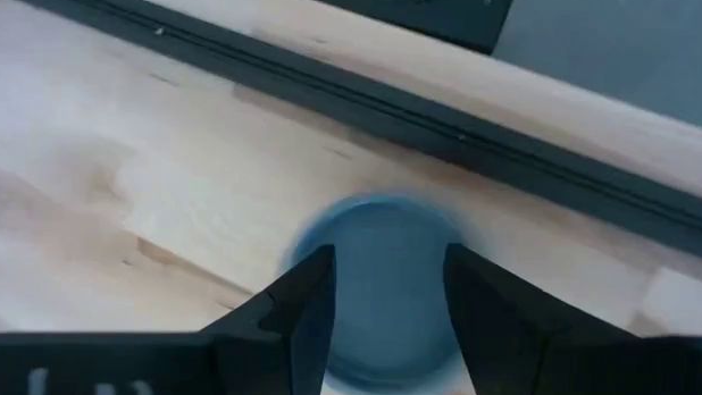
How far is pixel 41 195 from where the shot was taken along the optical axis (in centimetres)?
22.8

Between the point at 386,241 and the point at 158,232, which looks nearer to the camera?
the point at 386,241

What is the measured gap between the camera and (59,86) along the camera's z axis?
0.721ft

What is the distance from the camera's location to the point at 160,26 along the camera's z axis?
186 millimetres

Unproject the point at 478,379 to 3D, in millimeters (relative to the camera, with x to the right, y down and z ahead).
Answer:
(29, 42, 83)

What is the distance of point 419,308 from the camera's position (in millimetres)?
121

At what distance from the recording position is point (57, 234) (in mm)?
226

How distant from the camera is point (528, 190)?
0.153 metres

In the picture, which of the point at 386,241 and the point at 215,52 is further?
the point at 215,52

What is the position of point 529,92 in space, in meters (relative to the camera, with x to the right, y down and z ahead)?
(0.075, -0.044, 0.154)

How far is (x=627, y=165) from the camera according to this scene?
5.70 inches

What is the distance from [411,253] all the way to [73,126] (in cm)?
21.8

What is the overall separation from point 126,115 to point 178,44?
2.16 inches

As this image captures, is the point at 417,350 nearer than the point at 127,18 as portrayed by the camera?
Yes

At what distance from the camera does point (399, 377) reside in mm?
122

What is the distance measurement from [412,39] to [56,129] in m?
0.216

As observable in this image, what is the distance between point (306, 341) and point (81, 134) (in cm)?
22.1
